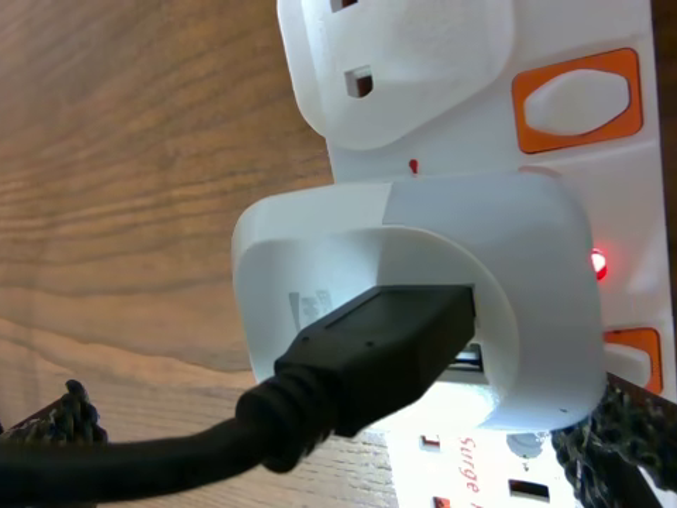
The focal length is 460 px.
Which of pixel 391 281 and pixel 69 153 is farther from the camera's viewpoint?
pixel 69 153

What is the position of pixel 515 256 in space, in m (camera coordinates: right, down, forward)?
(0.026, 0.000, 0.070)

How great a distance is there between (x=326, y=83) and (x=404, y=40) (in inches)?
0.76

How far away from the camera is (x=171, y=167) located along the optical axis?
6.80 inches

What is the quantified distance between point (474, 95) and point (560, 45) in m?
0.017

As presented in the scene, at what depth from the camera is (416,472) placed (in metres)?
0.126

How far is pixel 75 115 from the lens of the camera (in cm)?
19.0

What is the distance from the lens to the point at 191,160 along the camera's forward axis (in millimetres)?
167

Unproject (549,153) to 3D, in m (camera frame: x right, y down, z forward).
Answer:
(0.041, -0.020, 0.092)

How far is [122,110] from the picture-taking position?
177 mm

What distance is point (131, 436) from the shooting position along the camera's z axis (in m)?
0.237

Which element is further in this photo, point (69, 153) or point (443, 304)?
point (69, 153)

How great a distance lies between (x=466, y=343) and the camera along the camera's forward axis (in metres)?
0.067

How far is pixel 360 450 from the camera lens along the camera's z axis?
167mm

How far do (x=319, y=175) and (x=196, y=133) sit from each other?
5.3 cm

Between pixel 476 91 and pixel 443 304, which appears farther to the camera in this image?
pixel 476 91
